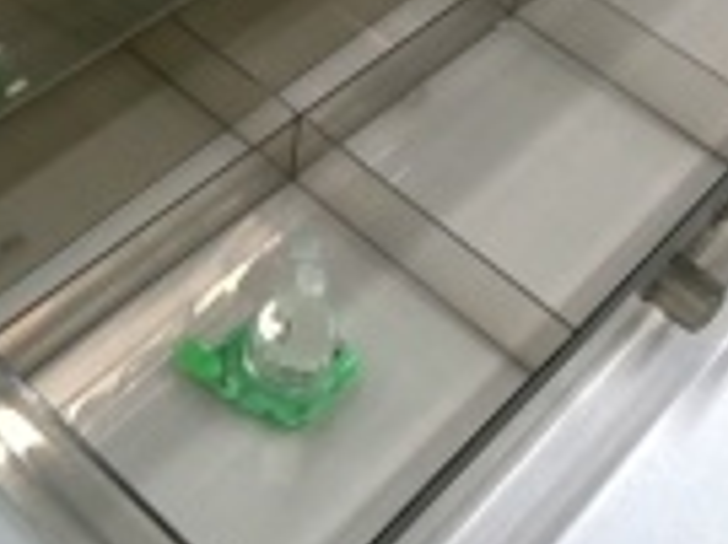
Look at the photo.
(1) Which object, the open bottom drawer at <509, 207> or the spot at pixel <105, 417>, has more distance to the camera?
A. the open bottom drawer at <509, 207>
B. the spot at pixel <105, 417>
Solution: A
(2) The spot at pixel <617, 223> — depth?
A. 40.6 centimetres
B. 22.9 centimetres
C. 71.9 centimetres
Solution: B
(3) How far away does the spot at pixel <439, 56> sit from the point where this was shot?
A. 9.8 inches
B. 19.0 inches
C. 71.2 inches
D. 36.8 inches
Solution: A
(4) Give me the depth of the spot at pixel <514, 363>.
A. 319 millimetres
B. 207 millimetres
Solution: B
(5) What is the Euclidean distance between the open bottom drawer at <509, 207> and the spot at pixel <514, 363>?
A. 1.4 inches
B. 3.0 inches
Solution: A
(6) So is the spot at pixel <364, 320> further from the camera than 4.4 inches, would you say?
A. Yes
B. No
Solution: A
